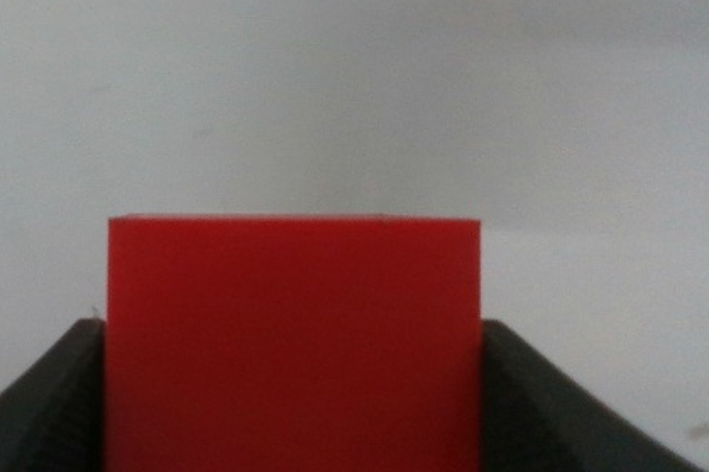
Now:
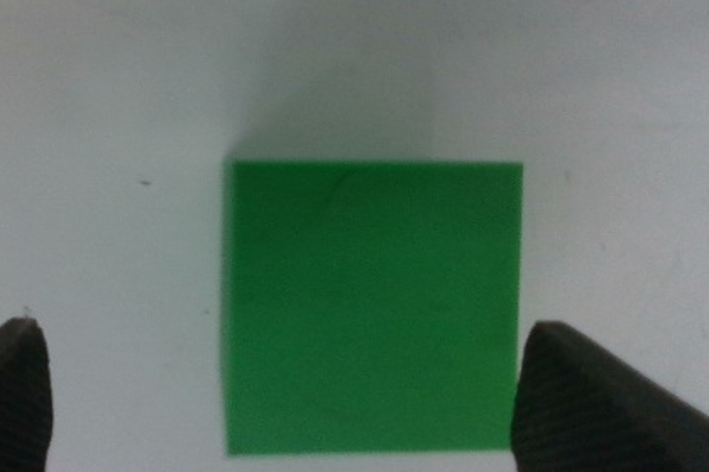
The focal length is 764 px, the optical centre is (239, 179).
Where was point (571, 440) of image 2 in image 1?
on the gripper
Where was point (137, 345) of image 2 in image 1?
out of view
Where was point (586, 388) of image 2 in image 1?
on the gripper
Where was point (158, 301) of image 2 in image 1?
out of view
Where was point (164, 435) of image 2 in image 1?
out of view
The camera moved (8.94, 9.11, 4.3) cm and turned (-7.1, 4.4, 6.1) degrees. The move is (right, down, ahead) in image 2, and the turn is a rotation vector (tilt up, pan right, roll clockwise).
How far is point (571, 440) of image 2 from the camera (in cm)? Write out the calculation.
In image 1: it moves with the camera, so can't triangulate
Estimated depth ~ 10.1 cm
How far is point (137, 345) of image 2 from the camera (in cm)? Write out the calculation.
In image 1: out of view, so can't triangulate
Estimated depth ~ 18.4 cm
